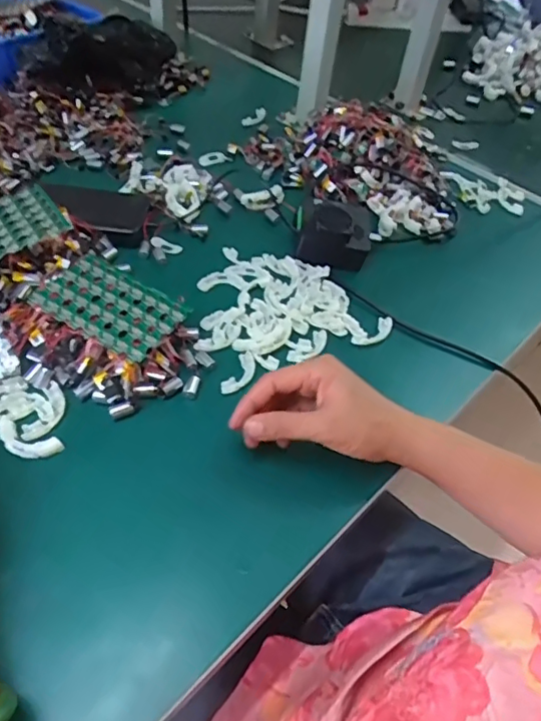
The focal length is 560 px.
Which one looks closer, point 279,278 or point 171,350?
point 171,350

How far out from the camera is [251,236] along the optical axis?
2.084ft

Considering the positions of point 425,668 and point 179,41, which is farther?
point 179,41

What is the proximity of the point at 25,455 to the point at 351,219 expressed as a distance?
39.9 cm

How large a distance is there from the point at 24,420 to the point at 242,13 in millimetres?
1029

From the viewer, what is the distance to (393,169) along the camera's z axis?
0.725 meters

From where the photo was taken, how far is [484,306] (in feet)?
2.266

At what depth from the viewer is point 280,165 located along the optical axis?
0.750 m

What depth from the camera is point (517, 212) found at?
72.4 centimetres

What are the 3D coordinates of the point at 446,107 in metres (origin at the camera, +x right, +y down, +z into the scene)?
(0.279, -0.402, 0.901)

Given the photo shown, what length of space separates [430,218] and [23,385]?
1.617 feet

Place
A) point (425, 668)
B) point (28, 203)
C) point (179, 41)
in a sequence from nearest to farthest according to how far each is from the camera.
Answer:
1. point (425, 668)
2. point (28, 203)
3. point (179, 41)

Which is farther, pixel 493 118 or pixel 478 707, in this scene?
pixel 493 118

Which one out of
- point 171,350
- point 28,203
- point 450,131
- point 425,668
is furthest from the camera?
point 450,131

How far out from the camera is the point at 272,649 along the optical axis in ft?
1.534

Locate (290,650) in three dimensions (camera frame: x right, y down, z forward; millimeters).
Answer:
(16, 246, 468)

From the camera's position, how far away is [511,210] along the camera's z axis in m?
0.726

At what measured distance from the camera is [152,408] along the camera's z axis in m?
0.475

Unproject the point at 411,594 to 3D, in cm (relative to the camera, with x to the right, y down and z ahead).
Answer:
(12.7, 21.1, 50.4)

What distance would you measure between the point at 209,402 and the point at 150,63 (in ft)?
2.119

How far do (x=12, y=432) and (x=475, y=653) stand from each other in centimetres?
36.2

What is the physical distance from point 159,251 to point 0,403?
0.238 m

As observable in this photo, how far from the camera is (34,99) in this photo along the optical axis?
77.9 cm
